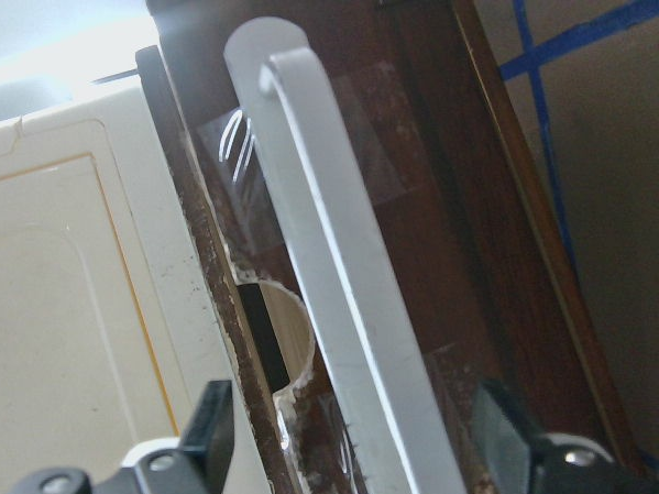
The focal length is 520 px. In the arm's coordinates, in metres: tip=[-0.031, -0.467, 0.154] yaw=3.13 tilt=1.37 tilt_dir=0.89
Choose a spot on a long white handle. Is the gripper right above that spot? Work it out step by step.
Long white handle: at (278, 76)
Going straight down, the gripper lands at: (357, 385)
Gap right in the image ≈ -0.079 m
Gap up in the image ≈ 0.054 m
Image right, in the arm's axes = (cos(yaw), sin(yaw)) = (cos(3.13), sin(3.13)) = (-1.000, 0.012)
Image up, in the arm's axes = (-sin(yaw), cos(yaw)) = (-0.012, -1.000)
Move = gap right · image right + gap up · image up = -0.079 · (-1.000, 0.012) + 0.054 · (-0.012, -1.000) = (0.078, -0.055) m
Goal = tip + move = (-0.031, -0.467) + (0.078, -0.055) = (0.047, -0.522) m
Length of the move = √(0.078² + (-0.055)²) = 0.095 m
Lined up (within 0.02 m)? 0.095 ≥ 0.02, so no
